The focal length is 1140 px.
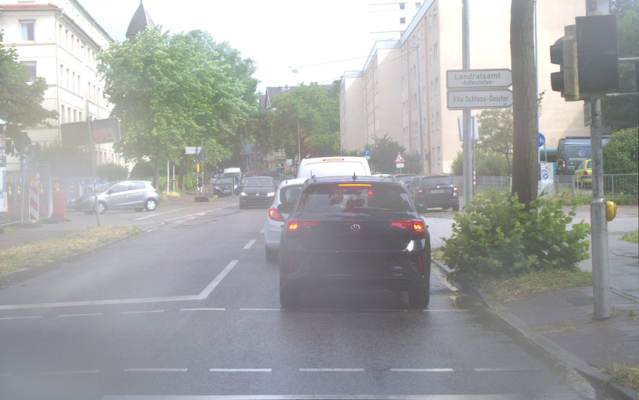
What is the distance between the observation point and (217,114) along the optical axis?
72.1 metres

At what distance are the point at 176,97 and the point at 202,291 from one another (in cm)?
5532

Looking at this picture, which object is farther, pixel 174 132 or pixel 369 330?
pixel 174 132

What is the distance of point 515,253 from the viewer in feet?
48.5

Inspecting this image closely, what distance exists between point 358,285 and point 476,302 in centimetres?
287

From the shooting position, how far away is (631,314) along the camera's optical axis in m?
11.3

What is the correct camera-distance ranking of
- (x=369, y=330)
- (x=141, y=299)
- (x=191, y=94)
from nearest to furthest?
1. (x=369, y=330)
2. (x=141, y=299)
3. (x=191, y=94)

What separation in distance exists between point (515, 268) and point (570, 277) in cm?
72

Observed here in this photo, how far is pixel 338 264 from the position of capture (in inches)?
488

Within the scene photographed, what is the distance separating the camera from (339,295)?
12805mm

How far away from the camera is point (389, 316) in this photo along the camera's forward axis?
12744 millimetres

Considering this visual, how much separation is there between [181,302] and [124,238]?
14766 millimetres

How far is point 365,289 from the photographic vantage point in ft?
42.2

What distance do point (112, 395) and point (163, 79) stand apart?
62516 mm

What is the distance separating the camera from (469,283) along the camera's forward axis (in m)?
15.2

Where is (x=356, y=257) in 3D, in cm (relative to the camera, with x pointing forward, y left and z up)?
(1272, -43, -68)

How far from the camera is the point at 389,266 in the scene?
12441 mm

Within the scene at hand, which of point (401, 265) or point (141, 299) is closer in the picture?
point (401, 265)

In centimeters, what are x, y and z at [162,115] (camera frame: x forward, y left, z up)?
(7079, 963, 496)

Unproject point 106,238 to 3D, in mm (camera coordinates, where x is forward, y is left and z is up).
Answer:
(28196, 5211, -1036)

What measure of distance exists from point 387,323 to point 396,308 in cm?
29

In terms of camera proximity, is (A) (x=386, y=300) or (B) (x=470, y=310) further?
(B) (x=470, y=310)

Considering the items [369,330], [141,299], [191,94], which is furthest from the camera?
[191,94]
